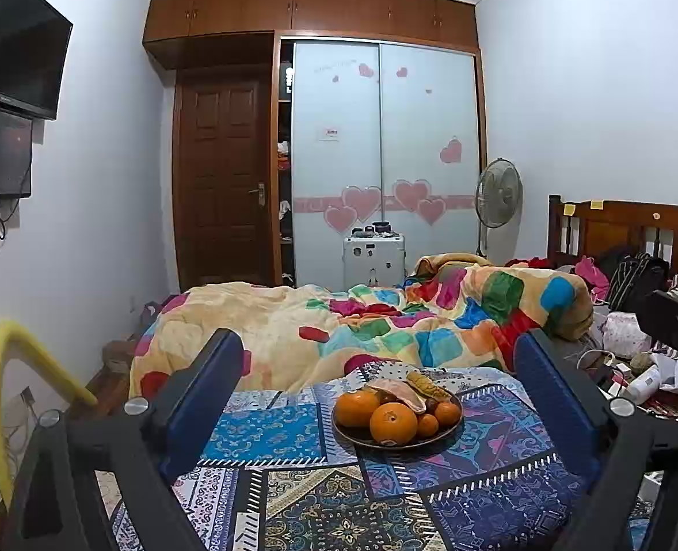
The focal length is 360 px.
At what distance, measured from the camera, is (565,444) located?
0.080 meters

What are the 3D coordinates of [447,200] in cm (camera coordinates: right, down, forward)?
(77.0, -52.8, 239.7)

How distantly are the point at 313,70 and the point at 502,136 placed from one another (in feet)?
4.568

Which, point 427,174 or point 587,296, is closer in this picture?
point 587,296

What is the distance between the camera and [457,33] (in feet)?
6.962

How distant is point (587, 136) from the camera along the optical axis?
135.0 centimetres

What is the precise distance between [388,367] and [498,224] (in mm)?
1615

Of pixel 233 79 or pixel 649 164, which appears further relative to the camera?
pixel 233 79

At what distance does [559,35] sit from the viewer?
133.0 centimetres

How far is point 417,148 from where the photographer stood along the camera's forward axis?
7.553 feet

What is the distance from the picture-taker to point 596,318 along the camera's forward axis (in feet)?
3.370

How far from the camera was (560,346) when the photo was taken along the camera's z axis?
2.791 feet

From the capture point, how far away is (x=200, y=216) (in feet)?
9.082

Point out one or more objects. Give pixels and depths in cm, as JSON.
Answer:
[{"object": "brown plate", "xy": [356, 436], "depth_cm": 46.0}, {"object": "oranges", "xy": [392, 422], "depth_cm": 42.2}, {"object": "patterned cloth", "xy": [345, 525], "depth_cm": 30.9}]

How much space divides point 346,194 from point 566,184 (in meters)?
1.391

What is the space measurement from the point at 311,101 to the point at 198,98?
3.706ft

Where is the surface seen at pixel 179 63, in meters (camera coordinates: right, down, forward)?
(-1.390, -1.682, 2.335)

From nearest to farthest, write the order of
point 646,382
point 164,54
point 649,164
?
point 646,382 < point 649,164 < point 164,54
